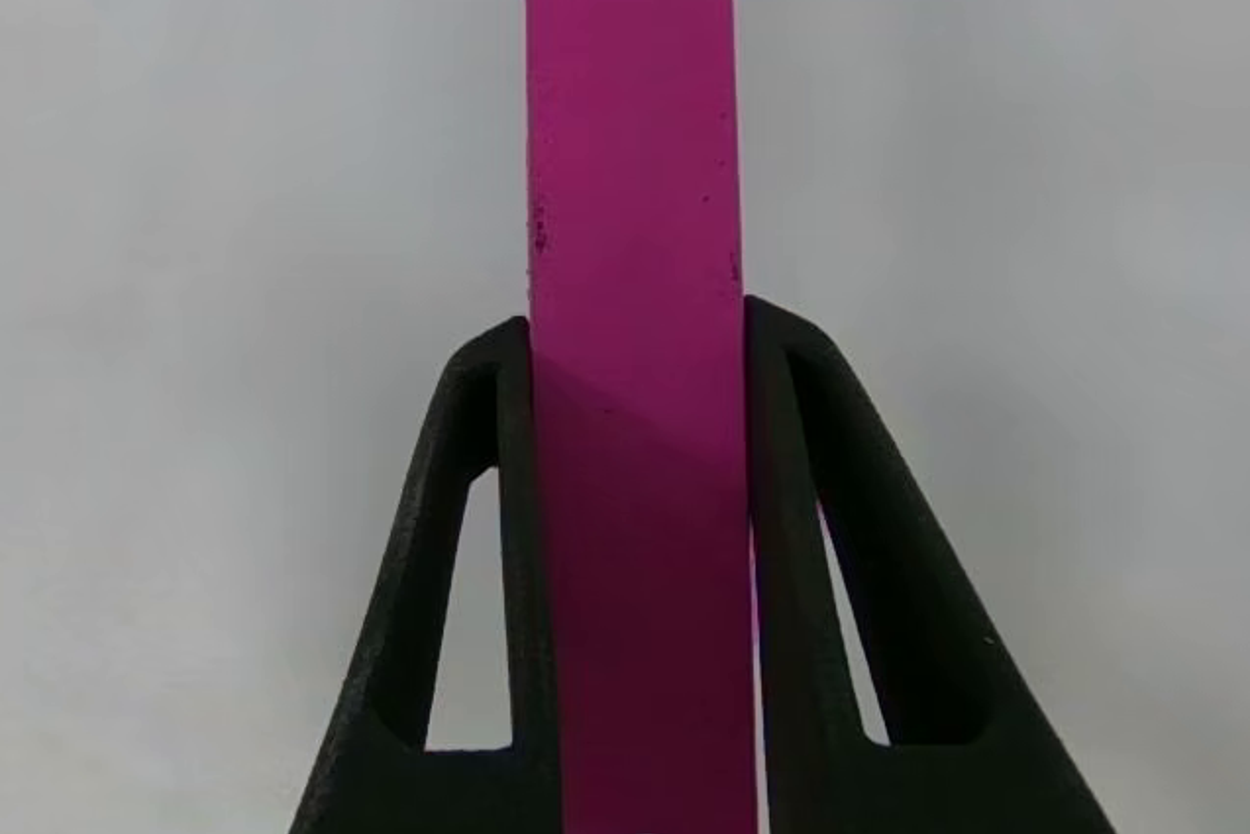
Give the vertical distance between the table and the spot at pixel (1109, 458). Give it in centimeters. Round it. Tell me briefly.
Its height is 0 centimeters.

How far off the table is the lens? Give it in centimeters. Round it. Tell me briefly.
It's 20 centimeters up.

